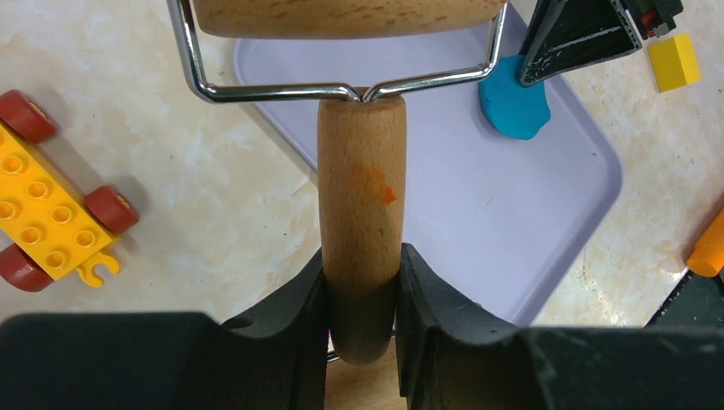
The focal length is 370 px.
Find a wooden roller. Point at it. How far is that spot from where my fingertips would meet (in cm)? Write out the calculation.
Where the fingertips would meet: at (368, 253), depth: about 14.9 cm
Wooden roller: at (363, 127), depth: about 8.7 cm
Forward = object depth - fingertip depth = 8.7 - 14.9 = -6.2 cm
Right of the fingertips: about -0.1 cm
Down from the fingertips: about -3.7 cm
Straight-line distance = sqrt(forward^2 + right^2 + down^2) = sqrt((-6.2)^2 + (-0.1)^2 + (-3.7)^2) = 7.2 cm
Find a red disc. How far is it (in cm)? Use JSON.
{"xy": [21, 271], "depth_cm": 18.1}
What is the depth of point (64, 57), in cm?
21.4
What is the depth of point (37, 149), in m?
0.202
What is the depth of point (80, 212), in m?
0.189
